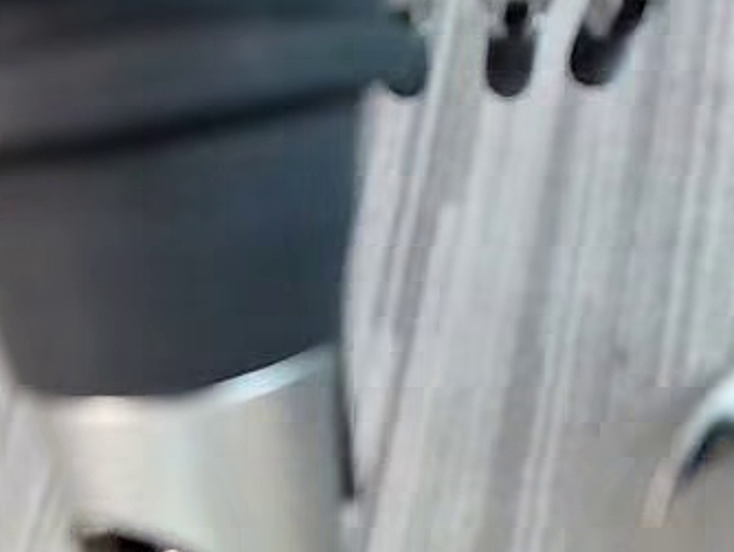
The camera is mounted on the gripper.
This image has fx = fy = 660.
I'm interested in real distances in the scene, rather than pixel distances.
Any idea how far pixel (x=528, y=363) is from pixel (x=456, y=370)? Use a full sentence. The 3D distance between pixel (x=528, y=363) and pixel (x=456, y=370) comes to 6.1 centimeters.
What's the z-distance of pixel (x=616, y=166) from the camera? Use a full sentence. Measured from the camera, pixel (x=616, y=166) is 52.1 centimeters away.
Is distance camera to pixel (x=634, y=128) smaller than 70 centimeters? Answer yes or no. Yes.
